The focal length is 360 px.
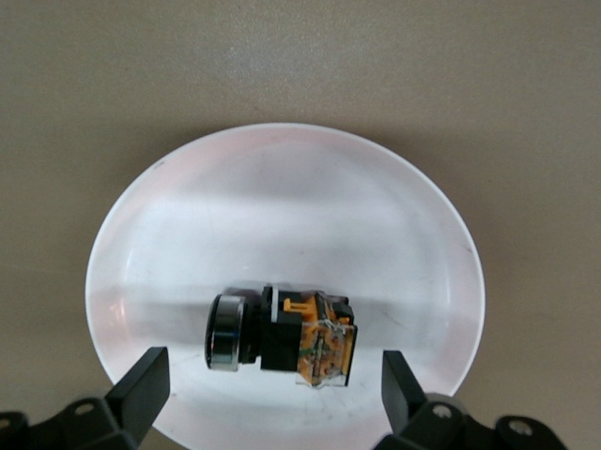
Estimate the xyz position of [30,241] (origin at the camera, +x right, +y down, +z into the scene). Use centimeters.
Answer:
(-13.6, 0.7, 17.9)

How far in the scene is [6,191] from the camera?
172 mm

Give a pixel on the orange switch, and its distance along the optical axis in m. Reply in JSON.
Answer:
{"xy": [282, 339], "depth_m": 0.159}

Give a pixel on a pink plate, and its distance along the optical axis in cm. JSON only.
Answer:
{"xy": [282, 216], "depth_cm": 17.2}

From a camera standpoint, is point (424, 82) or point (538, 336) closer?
point (424, 82)

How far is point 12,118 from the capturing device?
16.2cm

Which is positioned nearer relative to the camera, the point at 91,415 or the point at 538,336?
the point at 91,415

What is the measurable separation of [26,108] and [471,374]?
0.849 feet

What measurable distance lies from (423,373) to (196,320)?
122 millimetres

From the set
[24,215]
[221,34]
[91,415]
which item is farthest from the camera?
[24,215]

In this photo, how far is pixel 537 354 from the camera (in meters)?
0.20

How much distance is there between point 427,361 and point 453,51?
5.86 inches

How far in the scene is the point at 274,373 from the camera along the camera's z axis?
0.649ft

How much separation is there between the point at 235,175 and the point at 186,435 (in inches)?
5.68

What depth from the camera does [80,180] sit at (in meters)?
0.17

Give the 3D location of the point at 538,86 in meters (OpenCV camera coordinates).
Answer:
(0.102, -0.061, 0.156)

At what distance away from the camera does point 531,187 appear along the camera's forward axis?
6.65 inches

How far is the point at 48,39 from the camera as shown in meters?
0.15

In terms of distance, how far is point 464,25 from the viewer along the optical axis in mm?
149
